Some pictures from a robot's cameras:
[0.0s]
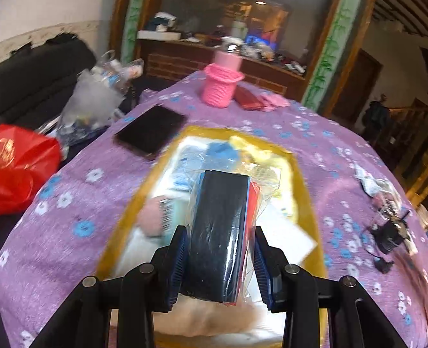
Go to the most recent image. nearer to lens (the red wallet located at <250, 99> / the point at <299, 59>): The red wallet located at <250, 99>
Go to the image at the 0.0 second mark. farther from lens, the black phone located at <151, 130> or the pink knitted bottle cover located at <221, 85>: The pink knitted bottle cover
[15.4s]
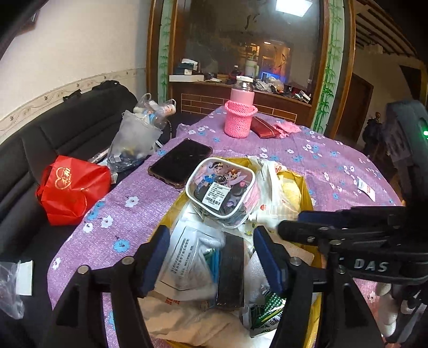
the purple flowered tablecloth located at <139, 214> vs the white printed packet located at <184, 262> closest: The white printed packet
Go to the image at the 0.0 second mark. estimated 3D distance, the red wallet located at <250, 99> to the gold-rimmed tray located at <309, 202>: 409 millimeters
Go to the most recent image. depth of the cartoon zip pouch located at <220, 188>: 193 millimeters
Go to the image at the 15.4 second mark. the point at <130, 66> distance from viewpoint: 1172 millimeters
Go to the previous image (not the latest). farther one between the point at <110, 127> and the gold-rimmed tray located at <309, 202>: The point at <110, 127>
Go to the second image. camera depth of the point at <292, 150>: 460 millimeters
